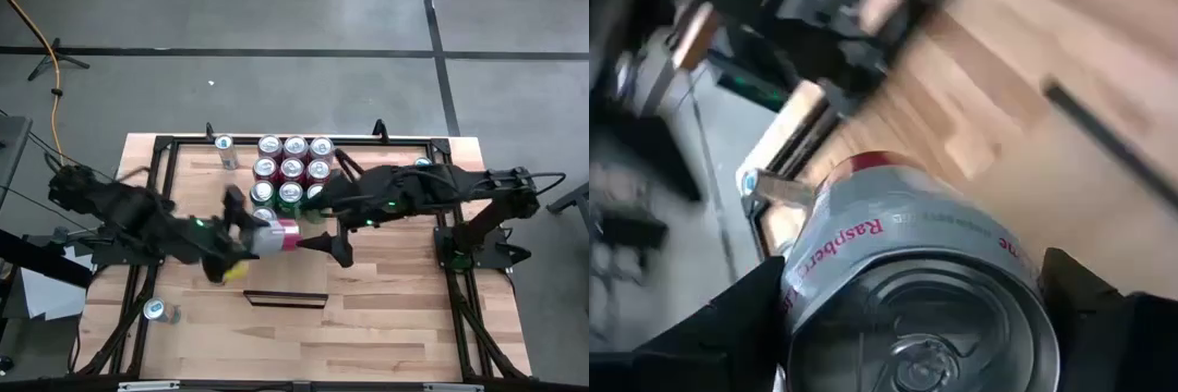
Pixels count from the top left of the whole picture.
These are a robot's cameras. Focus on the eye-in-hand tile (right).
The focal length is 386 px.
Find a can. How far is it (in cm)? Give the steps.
Location: (916, 304)
Endpoints: (782, 284), (1036, 284)
Size in the image = 1036 - 782 = 254 px
Real size ≈ 5.3 cm
Distance = focal length * real size / size in the image = 386 * 5.3 / 254 = 8.1 cm
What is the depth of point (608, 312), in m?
3.400
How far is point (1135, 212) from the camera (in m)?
0.258
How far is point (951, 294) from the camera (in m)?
0.078
